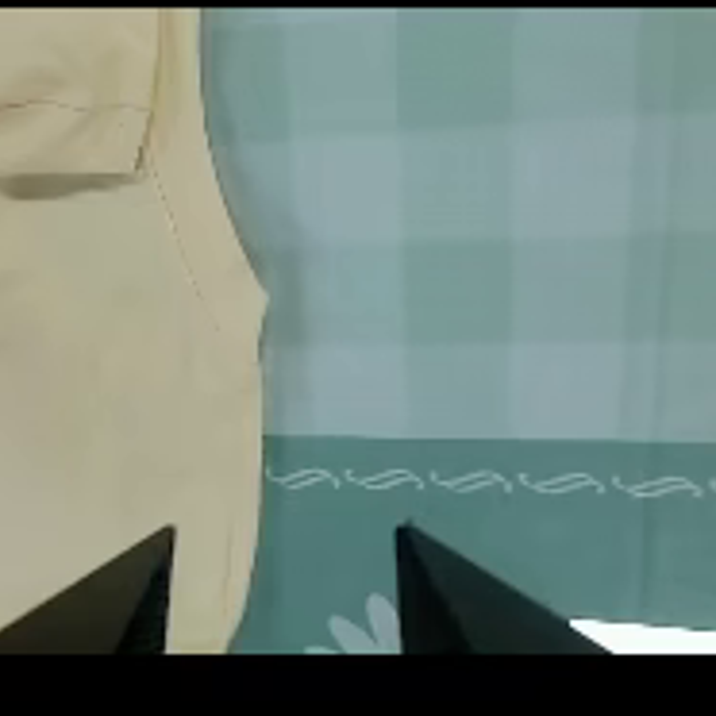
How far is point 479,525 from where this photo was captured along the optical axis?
382 millimetres

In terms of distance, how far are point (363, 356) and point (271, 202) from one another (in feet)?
0.242

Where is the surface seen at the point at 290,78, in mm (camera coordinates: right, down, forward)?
(-26, -106, 337)

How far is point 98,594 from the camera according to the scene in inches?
5.89

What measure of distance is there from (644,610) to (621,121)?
20.0cm

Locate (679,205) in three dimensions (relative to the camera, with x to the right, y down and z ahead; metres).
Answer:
(0.116, -0.055, 0.334)

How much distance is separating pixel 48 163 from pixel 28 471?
0.145 meters

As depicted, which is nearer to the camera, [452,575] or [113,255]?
[452,575]

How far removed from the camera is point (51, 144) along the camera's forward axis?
1.163 ft

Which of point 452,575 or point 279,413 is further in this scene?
point 279,413

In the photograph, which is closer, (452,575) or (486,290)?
(452,575)

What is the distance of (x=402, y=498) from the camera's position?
0.384m

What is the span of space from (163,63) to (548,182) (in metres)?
0.154

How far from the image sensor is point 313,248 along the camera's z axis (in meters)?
0.357

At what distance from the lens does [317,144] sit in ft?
1.129

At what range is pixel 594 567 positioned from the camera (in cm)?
38.0

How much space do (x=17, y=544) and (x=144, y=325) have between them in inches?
5.28

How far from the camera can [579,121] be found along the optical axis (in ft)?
1.081

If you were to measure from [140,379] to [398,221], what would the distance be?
0.133 metres

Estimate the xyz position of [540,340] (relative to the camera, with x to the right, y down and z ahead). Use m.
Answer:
(0.072, -0.007, 0.357)

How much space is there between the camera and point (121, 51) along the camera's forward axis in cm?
33.9
